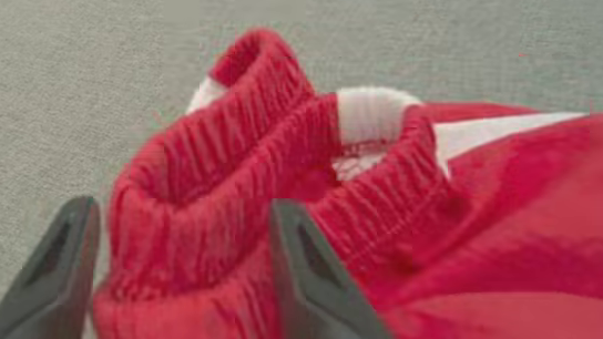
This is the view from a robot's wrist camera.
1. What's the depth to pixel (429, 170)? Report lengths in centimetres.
13.8 centimetres
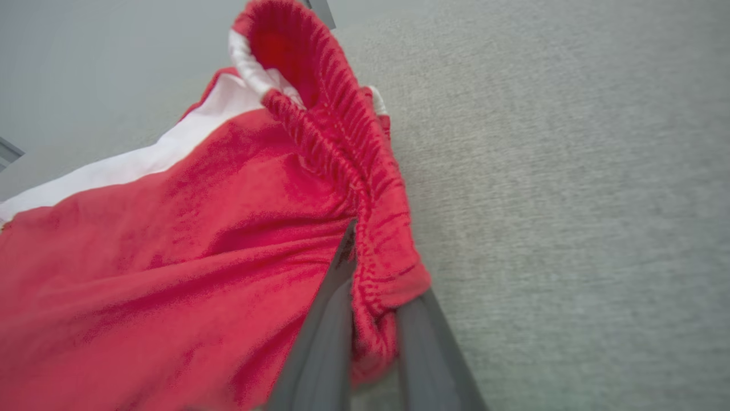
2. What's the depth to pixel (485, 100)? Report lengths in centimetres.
13.4 centimetres
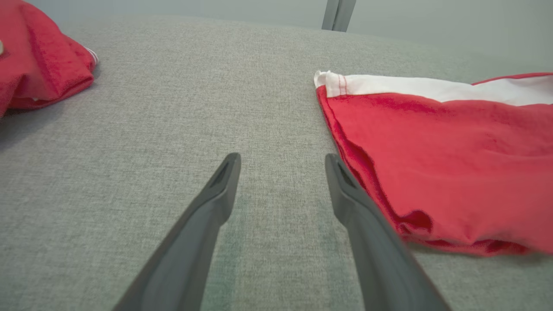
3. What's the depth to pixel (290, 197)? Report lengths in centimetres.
13.0 centimetres
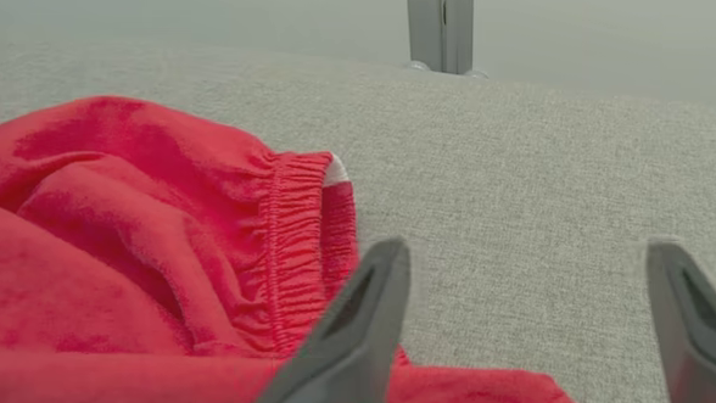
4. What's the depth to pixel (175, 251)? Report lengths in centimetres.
20.0 centimetres
